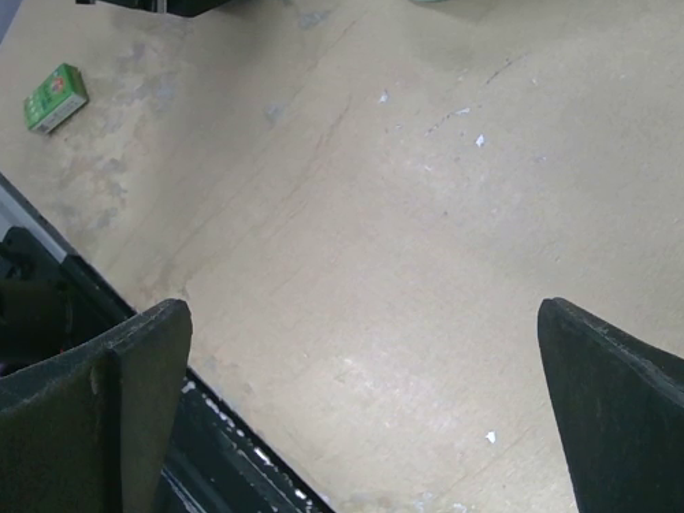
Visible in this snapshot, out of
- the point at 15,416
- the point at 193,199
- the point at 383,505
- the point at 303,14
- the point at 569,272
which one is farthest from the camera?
the point at 193,199

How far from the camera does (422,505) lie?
33.2 centimetres

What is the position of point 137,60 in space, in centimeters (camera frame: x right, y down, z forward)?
(-16.6, -15.9, 48.8)

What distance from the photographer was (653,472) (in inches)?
3.49

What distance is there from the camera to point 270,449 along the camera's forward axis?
15.13 inches

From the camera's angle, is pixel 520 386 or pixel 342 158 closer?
pixel 520 386

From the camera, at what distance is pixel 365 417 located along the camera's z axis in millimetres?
355

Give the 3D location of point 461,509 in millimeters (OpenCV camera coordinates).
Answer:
(65, 138, 321)

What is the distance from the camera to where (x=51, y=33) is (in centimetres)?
54.8

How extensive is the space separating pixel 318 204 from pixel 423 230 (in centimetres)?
7.6

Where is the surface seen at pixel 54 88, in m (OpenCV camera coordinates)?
(-0.243, -0.142, 0.509)

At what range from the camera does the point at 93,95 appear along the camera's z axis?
0.51 metres

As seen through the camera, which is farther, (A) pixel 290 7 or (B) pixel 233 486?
(A) pixel 290 7

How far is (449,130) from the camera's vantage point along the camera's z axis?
0.35 metres

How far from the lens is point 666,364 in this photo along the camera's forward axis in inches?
3.79

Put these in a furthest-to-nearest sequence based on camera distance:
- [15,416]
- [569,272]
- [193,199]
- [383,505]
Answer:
[193,199] → [383,505] → [569,272] → [15,416]

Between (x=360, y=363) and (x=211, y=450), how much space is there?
0.409ft

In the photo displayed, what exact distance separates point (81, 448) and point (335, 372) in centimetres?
27.8

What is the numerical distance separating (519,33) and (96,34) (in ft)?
1.21

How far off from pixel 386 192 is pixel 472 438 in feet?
0.50

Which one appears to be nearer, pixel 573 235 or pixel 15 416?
pixel 15 416

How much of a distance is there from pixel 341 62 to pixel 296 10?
0.06 m

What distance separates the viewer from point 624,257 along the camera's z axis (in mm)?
296
